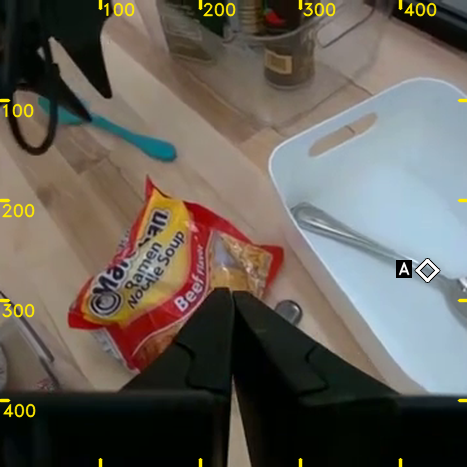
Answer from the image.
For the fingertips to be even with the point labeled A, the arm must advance 7.0 inches.
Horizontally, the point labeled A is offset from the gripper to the right.
